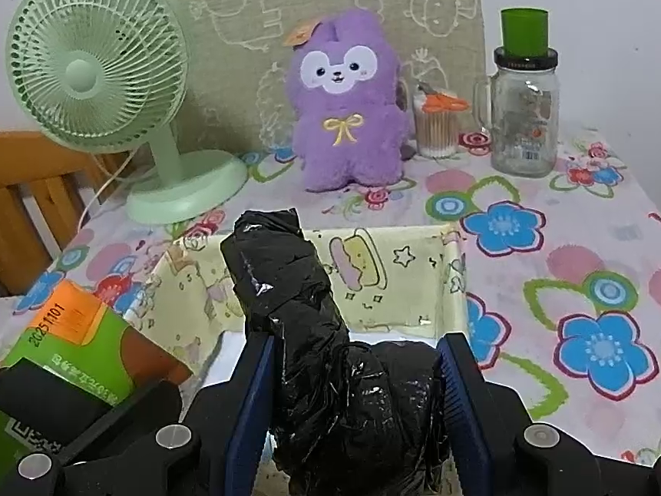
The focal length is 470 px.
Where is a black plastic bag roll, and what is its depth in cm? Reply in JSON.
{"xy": [358, 426], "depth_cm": 9.9}
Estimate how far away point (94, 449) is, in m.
0.098
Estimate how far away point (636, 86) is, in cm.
57.5
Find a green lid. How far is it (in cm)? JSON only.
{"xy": [523, 28], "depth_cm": 43.4}
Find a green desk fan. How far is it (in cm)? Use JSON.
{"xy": [97, 55], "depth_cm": 38.8}
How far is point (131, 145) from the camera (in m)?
0.484
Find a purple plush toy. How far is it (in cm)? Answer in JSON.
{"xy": [349, 135], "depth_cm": 51.8}
